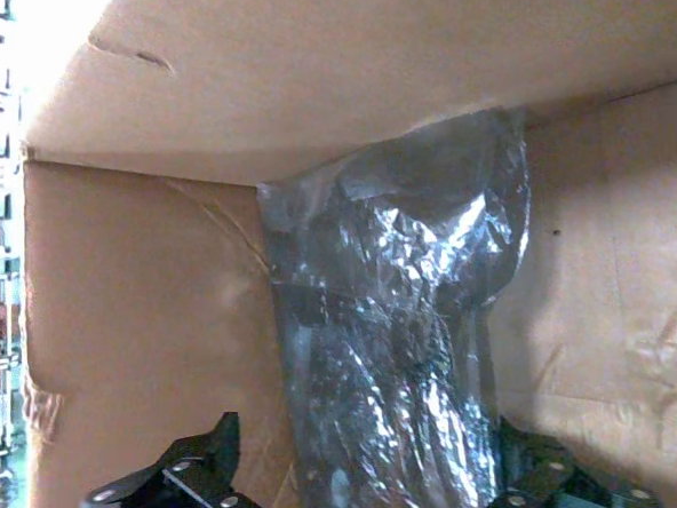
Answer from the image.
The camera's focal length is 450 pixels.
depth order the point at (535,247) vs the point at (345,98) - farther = point at (535,247)
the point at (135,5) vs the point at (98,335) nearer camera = point at (135,5)
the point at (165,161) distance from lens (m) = 0.21
